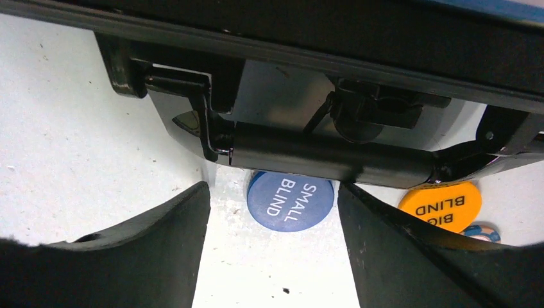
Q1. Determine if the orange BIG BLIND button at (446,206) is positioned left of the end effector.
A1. No.

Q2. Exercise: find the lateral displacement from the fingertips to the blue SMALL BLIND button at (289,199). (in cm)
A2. Roughly 1cm to the right.

